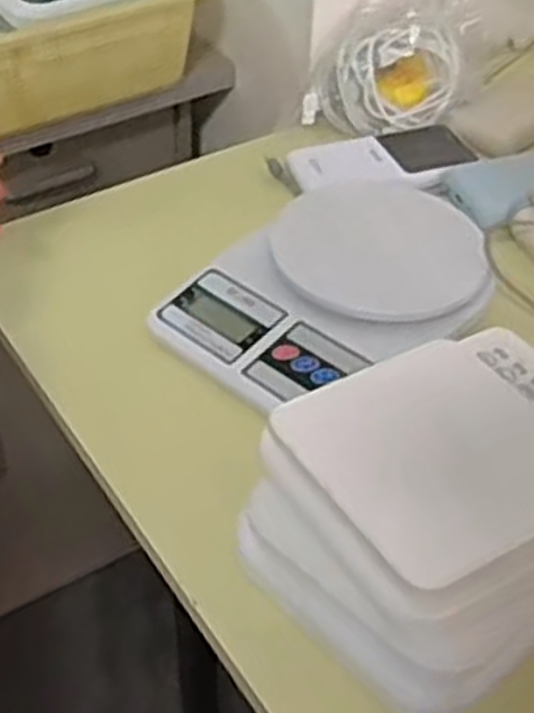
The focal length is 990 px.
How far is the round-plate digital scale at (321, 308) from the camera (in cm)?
63.7
